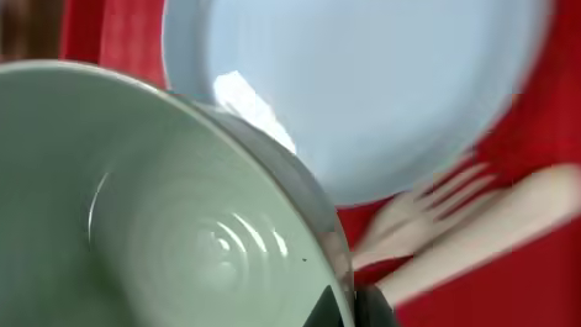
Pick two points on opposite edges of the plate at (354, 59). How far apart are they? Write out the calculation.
True size ≈ 16.3 cm
Edge pixels: (164, 70), (524, 70)
Size in the image = 524 - 164 = 360 px
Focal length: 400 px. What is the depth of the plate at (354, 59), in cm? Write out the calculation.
Distance from the camera = focal length × true size / size in the image = 400 × 16.3 / 360 = 18.1 cm
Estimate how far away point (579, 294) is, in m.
0.15
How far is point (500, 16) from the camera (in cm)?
16.3
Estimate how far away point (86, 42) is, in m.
0.23
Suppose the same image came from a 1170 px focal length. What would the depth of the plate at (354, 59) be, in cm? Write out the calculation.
Distance from the camera = focal length × true size / size in the image = 1170 × 16.3 / 360 = 53.0 cm
